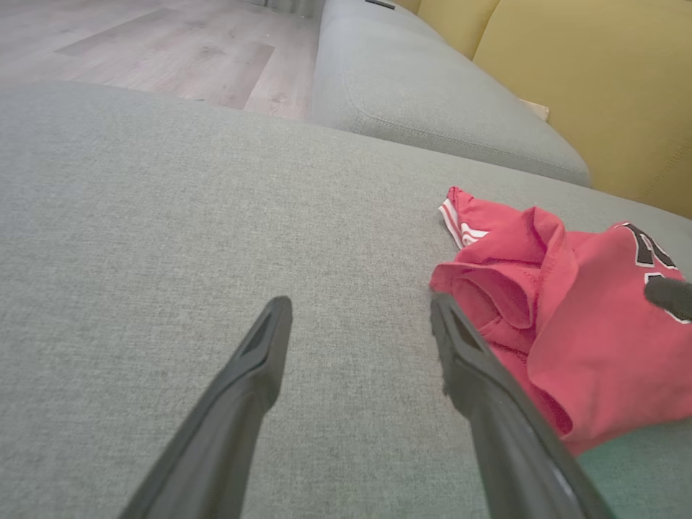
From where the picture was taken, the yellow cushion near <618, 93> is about 74 centimeters away.
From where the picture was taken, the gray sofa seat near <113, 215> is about 21 centimeters away.
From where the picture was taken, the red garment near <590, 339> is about 18 centimeters away.
